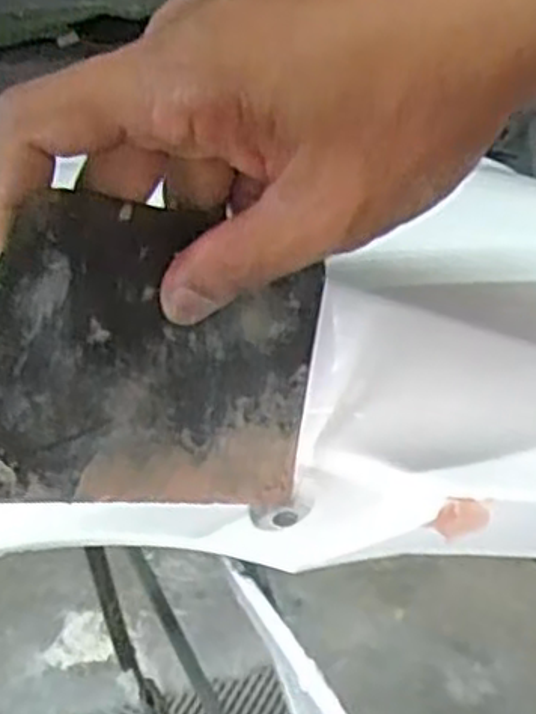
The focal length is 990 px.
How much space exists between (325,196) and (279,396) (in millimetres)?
105

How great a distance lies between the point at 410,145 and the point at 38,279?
0.110 meters

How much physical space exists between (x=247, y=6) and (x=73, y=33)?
2.341 m

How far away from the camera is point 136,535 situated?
366 mm

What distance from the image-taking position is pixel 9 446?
29.6cm

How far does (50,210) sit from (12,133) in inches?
0.97

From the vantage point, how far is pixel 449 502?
328mm

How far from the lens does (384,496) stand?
33.9cm

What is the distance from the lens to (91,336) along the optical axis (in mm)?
301

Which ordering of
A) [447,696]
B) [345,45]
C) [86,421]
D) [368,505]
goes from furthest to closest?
[447,696]
[368,505]
[86,421]
[345,45]

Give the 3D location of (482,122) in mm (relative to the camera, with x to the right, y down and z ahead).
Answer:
(55, -60, 264)

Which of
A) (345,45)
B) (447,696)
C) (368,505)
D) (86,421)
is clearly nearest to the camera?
(345,45)

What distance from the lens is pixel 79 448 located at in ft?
1.024

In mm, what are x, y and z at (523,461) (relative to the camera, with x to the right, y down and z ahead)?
(88, 36, 345)

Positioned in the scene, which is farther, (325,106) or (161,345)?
(161,345)

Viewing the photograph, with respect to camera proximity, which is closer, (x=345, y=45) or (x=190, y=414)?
(x=345, y=45)

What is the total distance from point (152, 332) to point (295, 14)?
0.105 metres

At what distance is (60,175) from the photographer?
28.0cm

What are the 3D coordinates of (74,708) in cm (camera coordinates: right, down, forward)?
(-26.3, 47.9, 129.9)

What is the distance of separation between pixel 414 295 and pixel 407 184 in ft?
0.348

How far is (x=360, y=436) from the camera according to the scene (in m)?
0.357

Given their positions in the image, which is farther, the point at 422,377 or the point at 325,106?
the point at 422,377

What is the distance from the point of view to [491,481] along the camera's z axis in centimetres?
33.5
